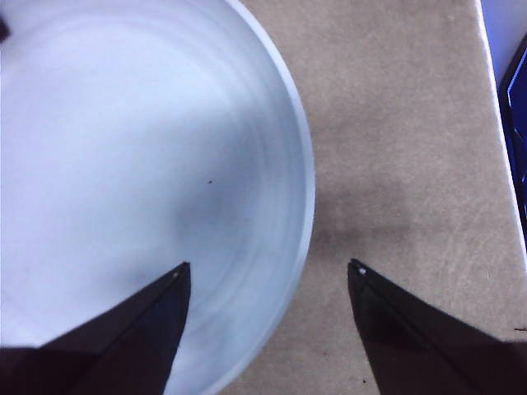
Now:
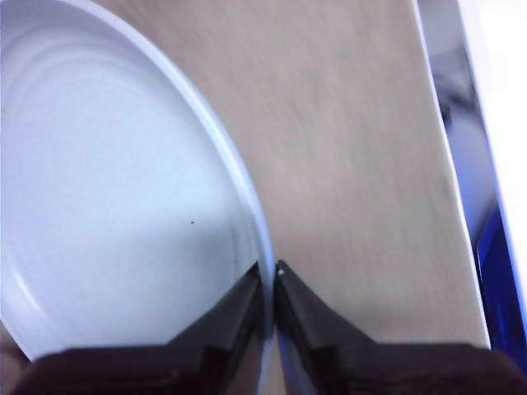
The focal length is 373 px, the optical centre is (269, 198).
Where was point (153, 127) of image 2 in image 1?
out of view
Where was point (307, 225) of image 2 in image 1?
[298, 62]
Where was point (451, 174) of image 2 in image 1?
out of view
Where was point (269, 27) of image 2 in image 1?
out of view
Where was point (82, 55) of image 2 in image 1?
out of view
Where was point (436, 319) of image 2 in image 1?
[448, 140]
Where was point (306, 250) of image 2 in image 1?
[300, 92]
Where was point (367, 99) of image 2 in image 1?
out of view
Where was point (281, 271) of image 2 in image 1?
on the gripper
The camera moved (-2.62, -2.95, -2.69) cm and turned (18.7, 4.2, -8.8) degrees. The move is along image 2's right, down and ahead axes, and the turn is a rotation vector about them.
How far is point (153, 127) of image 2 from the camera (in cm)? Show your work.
Match in image 1: out of view, so can't triangulate
Depth ~ 13.9 cm
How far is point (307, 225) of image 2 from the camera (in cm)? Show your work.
Match in image 1: (298, 62)
Lens distortion: small
With the camera's turn undone = (298, 62) rotated by (-18.7, -4.2, 8.8) degrees = (280, 193)
Disparity in y = 193 - 225 = -32 px
Pixels from centre = 193 - 198 = -5 px
Depth = (focal length * move down - pixels from centre * move ahead) / disparity = (373 * (-2.95) - (-5) * (-2.69)) / (-32) = (-1100.35 - 13.45) / (-32) = -1113.8 / (-32) = 34.8 cm
